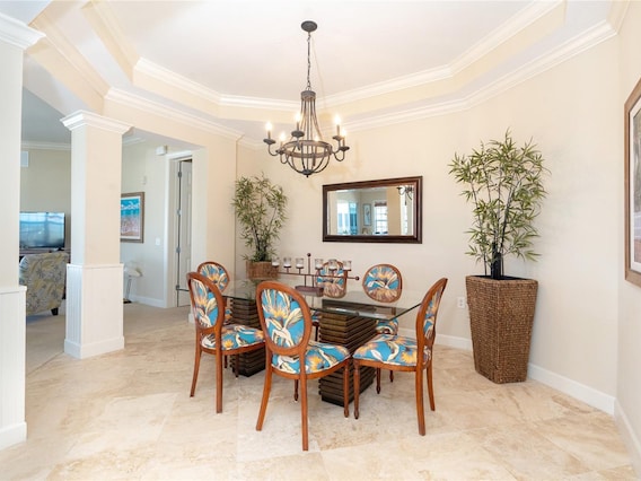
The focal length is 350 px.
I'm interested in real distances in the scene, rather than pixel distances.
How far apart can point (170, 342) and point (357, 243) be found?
240cm

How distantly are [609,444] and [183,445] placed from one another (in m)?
2.36

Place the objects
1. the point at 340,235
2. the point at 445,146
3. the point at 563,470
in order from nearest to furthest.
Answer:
the point at 563,470 < the point at 445,146 < the point at 340,235

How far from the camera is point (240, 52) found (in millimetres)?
3122

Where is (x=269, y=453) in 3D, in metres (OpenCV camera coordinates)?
(-0.27, 1.13, 1.83)

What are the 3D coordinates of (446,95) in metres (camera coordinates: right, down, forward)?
(1.27, -1.46, 3.50)

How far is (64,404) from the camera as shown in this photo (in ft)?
7.61

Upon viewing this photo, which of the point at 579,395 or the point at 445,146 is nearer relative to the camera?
the point at 579,395

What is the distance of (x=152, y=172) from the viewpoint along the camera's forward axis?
566cm

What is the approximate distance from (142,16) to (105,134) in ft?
4.22

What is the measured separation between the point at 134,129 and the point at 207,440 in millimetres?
3198

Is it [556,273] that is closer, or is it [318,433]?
[318,433]

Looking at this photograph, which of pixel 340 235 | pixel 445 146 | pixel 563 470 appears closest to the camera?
pixel 563 470

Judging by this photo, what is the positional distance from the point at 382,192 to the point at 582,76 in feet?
6.83

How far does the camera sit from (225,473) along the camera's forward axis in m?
1.67

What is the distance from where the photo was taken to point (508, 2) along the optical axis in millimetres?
2485

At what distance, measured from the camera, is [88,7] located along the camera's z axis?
2.38 metres

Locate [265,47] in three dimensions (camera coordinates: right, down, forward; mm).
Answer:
(-483, -1694, 3045)

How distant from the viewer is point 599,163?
2387 millimetres

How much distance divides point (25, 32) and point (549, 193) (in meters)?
3.59

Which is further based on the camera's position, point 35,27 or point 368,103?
point 368,103

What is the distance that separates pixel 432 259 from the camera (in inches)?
150

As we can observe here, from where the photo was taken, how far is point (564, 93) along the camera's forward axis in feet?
8.64
